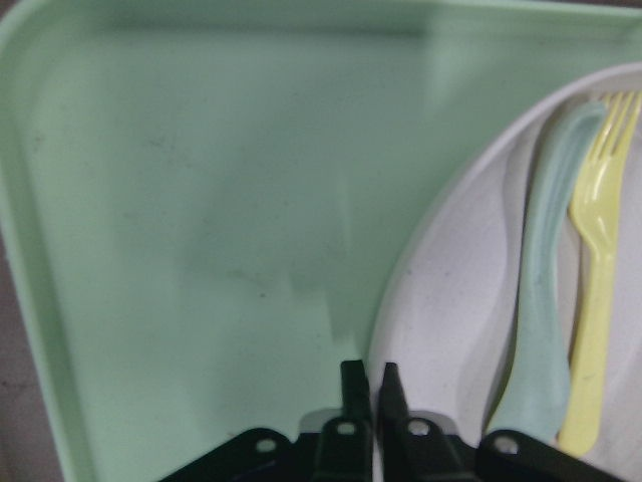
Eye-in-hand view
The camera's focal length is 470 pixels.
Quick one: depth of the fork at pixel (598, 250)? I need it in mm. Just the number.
199
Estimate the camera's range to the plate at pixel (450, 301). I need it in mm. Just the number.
182
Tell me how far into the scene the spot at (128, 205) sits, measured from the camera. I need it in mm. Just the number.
151
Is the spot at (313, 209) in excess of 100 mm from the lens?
Yes.
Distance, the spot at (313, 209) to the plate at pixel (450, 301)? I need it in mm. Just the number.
64
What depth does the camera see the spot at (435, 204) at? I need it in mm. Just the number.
176
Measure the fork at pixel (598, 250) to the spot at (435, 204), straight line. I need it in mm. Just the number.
80
